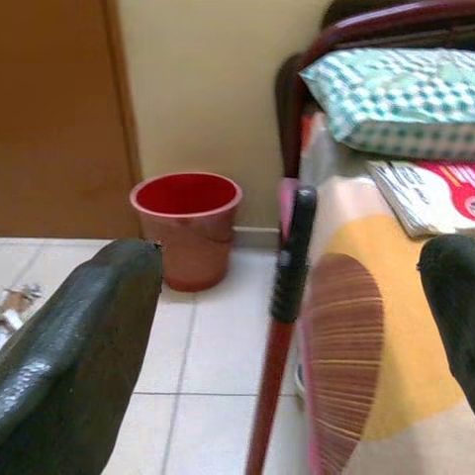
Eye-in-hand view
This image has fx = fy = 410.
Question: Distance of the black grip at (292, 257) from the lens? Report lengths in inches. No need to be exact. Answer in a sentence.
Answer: Its depth is about 10 inches.

